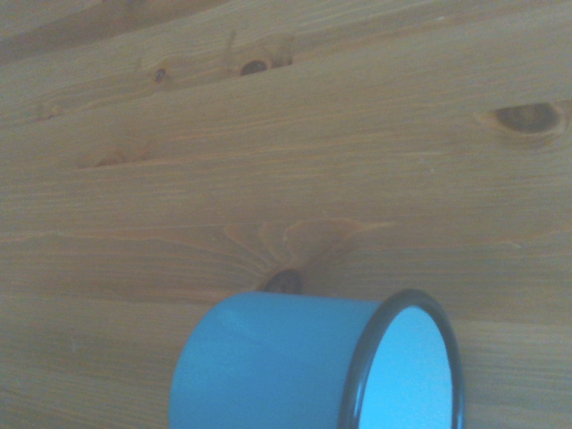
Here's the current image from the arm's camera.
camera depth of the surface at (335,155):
0.279 meters
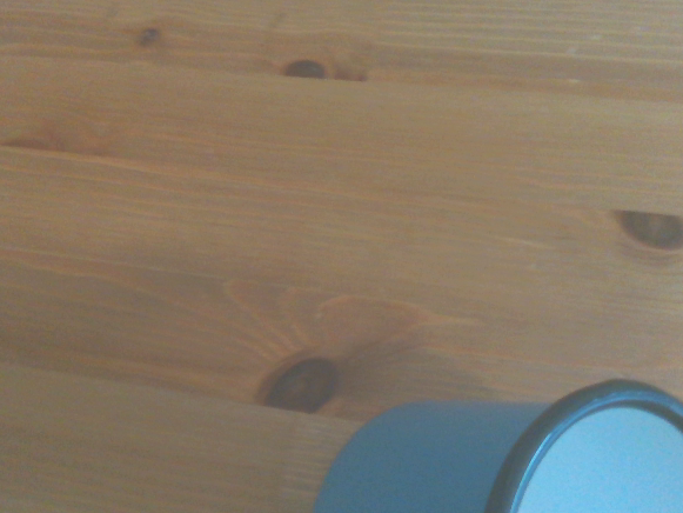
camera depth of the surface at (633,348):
0.256 meters
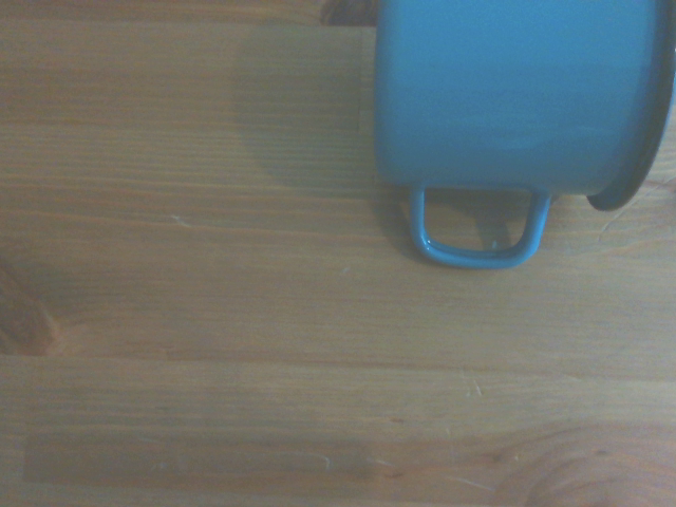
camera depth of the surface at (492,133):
0.197 meters
